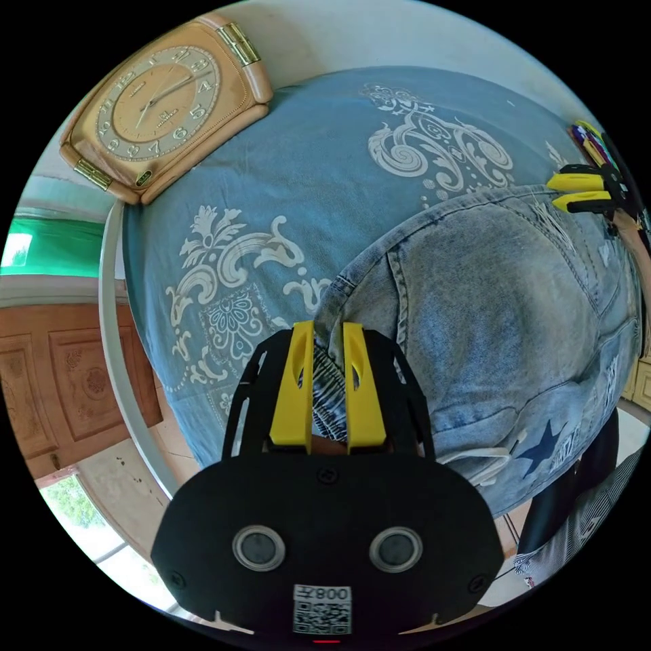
Depth to the surface at (187,423), please.
1. 0.307 meters
2. 0.432 meters

1

How far into the scene is the surface at (413,194), counting from the camera?
1. 0.026 meters
2. 0.053 meters
3. 0.104 meters
4. 0.208 meters

4

How much distance separates the camera from the surface at (229,277)?
1. 0.266 meters
2. 0.159 meters

1

Is it the surface at (464,285) or the surface at (257,276) that's closer to the camera?
1. the surface at (464,285)
2. the surface at (257,276)

1

